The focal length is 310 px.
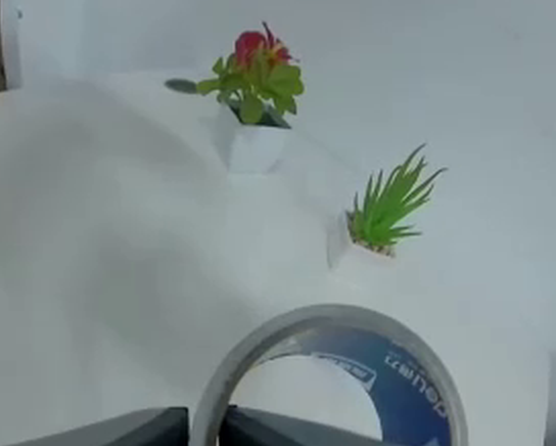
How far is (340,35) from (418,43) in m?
0.11

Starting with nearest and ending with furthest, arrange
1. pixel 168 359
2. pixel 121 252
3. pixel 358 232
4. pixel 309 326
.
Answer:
pixel 309 326 < pixel 168 359 < pixel 121 252 < pixel 358 232

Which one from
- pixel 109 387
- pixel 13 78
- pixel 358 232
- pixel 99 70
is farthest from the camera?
pixel 13 78

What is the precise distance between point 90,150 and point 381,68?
1.267ft

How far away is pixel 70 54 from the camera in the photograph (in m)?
0.86

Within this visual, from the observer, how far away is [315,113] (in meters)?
0.50

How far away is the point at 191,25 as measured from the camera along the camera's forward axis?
568 mm

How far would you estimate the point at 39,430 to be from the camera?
0.12 metres

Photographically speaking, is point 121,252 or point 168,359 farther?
point 121,252

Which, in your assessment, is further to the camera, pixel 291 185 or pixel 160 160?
pixel 291 185

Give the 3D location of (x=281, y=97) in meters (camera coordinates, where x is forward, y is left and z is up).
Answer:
(0.313, -0.006, 0.128)

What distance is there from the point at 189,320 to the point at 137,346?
0.141ft

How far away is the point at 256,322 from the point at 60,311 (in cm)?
14.7

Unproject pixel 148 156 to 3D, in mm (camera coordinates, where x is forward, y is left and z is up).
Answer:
(327, 144, 79)

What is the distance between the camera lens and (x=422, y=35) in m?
0.37

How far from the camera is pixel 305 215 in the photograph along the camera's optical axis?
355 mm

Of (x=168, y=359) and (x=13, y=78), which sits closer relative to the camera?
(x=168, y=359)

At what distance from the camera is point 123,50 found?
0.71 meters

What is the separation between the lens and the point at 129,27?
0.67 metres

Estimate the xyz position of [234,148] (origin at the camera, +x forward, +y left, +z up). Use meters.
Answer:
(0.332, 0.046, 0.082)

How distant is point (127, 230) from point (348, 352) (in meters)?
0.21

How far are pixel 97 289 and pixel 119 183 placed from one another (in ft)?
0.42

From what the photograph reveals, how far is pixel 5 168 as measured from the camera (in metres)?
0.23
